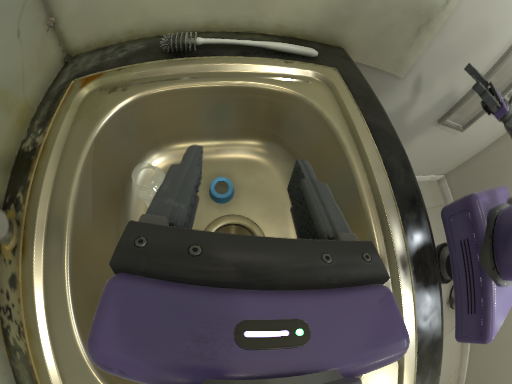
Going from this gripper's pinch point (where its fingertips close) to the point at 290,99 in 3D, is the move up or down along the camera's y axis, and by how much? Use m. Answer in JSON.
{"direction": "up", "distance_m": 0.131}

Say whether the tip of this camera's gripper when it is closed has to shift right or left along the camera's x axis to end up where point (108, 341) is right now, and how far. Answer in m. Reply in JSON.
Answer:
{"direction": "left", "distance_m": 0.028}

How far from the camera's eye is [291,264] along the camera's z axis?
6.2 centimetres

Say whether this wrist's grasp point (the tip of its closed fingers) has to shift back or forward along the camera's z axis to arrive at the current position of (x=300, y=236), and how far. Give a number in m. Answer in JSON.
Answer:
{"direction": "back", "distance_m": 0.034}

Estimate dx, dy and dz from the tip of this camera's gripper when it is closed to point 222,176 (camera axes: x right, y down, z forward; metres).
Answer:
(-0.057, -0.012, 0.238)

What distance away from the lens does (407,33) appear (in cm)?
31.7

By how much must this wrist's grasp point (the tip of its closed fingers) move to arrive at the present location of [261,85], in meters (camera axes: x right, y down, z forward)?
(0.015, -0.148, 0.144)

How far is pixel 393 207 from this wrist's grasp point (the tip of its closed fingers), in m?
0.208

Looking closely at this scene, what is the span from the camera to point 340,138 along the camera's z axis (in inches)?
11.00

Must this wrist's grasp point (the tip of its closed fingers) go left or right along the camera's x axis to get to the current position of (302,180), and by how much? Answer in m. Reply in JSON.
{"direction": "right", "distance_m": 0.035}

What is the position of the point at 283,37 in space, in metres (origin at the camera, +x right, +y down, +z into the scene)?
(0.058, -0.327, 0.356)

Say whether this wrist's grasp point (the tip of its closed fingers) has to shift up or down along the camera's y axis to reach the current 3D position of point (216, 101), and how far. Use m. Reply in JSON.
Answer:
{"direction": "up", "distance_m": 0.129}

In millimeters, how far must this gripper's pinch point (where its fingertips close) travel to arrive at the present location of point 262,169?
259

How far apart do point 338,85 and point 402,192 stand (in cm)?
20.6

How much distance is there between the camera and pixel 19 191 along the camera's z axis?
159mm

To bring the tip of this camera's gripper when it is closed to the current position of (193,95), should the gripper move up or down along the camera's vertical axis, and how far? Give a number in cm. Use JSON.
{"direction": "up", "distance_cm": 13.3}

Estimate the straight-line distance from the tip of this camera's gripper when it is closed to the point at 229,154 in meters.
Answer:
0.265

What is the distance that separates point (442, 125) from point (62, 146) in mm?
1335

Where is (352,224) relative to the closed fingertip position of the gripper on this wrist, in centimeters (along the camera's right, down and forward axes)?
(13.9, 6.2, 11.2)

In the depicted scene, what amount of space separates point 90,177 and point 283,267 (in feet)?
0.946
